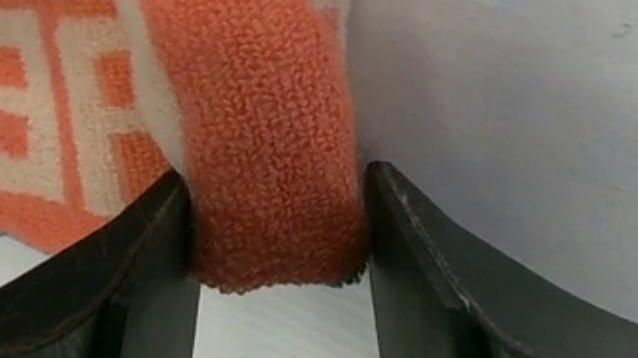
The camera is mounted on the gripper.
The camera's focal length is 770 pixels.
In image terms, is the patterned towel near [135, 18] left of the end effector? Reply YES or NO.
YES
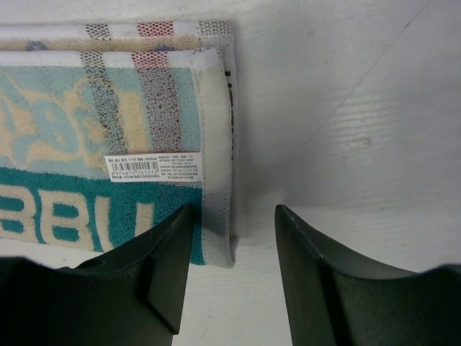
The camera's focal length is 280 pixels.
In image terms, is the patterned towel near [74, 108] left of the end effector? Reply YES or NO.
YES
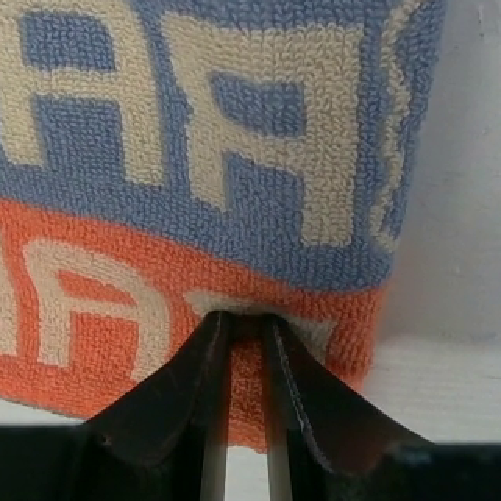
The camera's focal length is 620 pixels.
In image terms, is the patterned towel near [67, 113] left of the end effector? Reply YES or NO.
YES
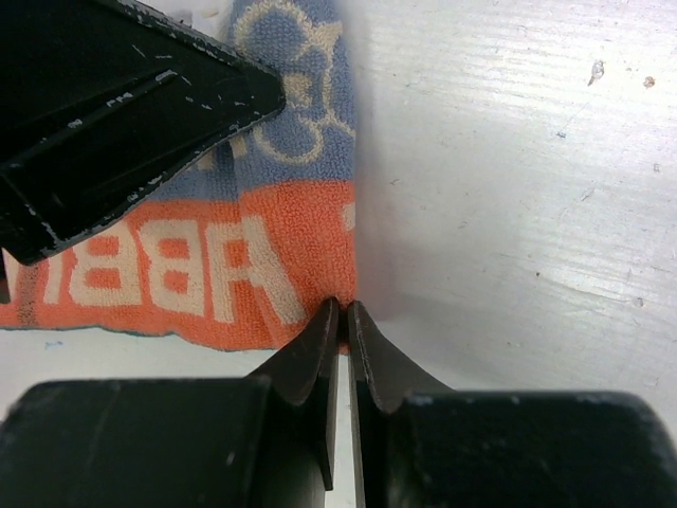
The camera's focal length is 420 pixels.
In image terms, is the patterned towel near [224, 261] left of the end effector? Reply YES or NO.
YES
